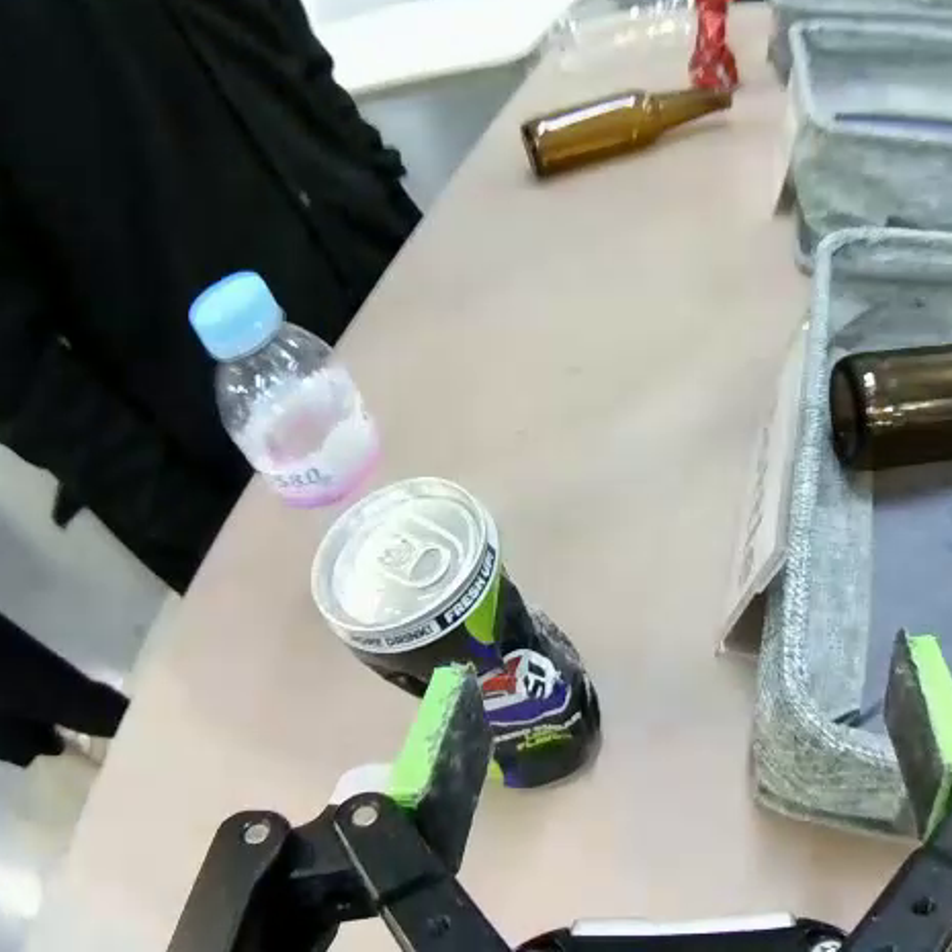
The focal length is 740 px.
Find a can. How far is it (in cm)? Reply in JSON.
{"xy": [414, 588], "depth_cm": 19.6}
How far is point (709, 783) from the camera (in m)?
0.27
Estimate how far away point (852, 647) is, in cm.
27.4
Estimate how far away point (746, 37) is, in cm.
78.2
